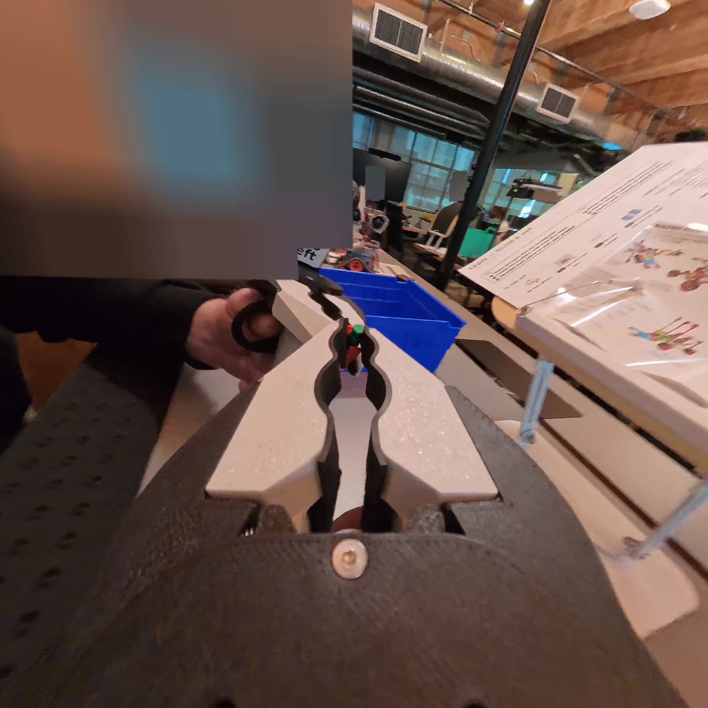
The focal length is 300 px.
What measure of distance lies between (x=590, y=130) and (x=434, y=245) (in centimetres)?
415.2

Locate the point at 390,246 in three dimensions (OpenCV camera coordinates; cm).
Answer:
(34.0, -100.5, 277.8)

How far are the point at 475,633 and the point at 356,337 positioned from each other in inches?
4.17

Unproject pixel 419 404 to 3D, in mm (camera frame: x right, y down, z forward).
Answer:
(19, 15, 86)

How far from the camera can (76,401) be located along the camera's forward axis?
0.284m

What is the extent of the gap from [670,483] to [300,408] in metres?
0.555

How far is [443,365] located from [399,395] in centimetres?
48.0

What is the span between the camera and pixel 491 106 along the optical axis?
4.872m

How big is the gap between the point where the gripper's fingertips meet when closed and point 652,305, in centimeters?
26.8

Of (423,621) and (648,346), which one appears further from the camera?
(648,346)

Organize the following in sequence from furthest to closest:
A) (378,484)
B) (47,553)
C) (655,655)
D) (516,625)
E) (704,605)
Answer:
(704,605), (655,655), (47,553), (378,484), (516,625)

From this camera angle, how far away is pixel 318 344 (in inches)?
4.44

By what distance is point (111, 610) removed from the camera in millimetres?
47

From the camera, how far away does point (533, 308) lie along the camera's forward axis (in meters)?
0.295

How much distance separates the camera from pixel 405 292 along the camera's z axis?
0.629 metres

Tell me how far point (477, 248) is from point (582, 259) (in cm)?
300.5

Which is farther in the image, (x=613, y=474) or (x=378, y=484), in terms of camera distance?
(x=613, y=474)

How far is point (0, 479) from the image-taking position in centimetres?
21.3

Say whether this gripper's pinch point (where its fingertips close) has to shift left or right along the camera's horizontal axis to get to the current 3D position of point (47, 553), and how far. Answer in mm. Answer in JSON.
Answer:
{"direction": "left", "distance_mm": 190}

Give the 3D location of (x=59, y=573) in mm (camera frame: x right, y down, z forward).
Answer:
(-176, 131, 177)

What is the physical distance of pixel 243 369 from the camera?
0.262m

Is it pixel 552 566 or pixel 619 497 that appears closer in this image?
pixel 552 566

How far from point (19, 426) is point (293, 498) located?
35.4cm

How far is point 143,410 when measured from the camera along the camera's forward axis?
296 millimetres

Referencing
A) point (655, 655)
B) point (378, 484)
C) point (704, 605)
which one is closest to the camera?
point (378, 484)

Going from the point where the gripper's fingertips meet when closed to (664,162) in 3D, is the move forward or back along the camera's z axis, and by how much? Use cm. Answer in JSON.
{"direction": "forward", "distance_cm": 19.9}

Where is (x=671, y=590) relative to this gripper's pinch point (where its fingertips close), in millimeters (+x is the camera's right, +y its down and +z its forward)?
(280, 225, 110)
